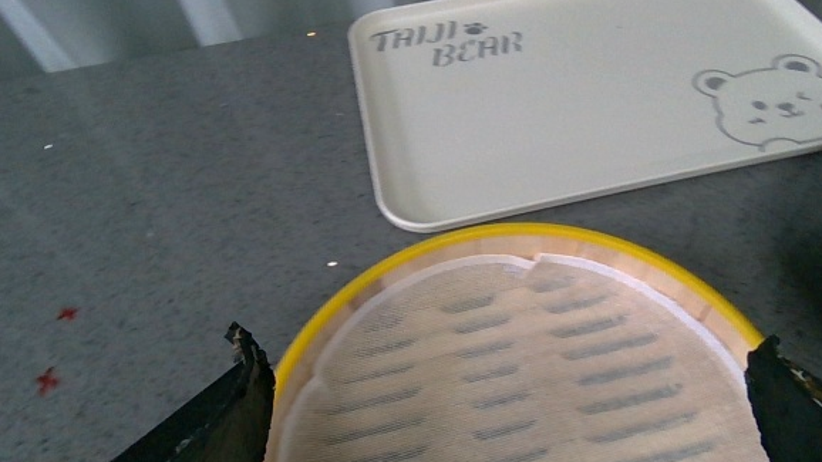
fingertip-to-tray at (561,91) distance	40.1 cm
